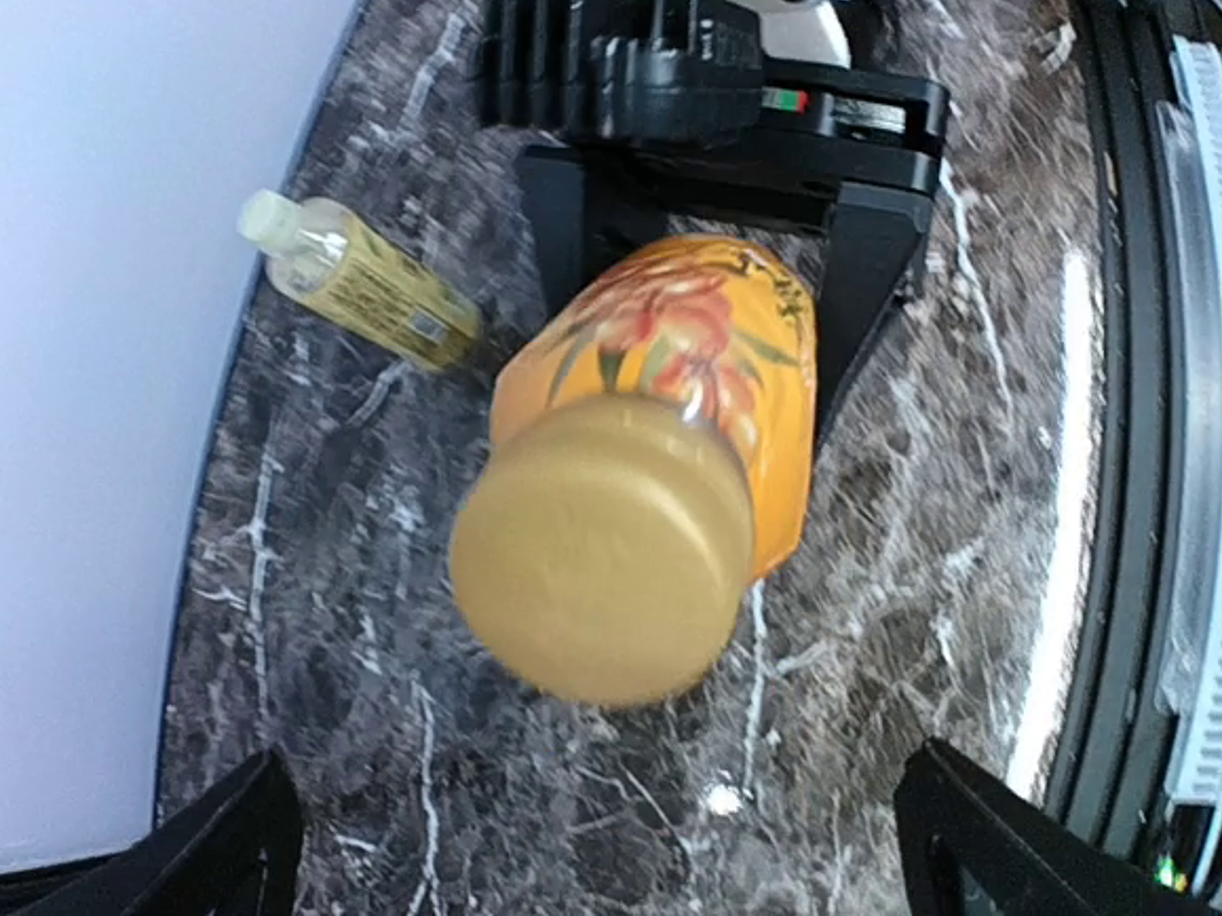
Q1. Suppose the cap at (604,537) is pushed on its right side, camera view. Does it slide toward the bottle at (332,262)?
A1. Yes.

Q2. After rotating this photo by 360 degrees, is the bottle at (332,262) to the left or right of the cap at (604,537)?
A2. Left.

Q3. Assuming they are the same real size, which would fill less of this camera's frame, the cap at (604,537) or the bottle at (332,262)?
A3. The bottle.

